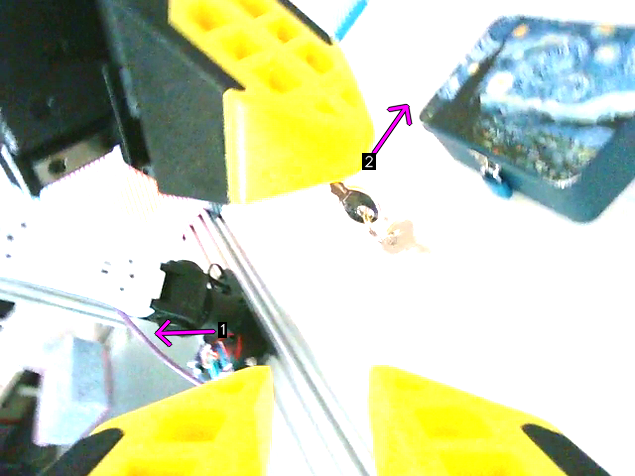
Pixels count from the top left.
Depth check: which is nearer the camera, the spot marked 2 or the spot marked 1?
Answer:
the spot marked 2
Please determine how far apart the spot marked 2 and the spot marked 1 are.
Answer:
59.8 cm
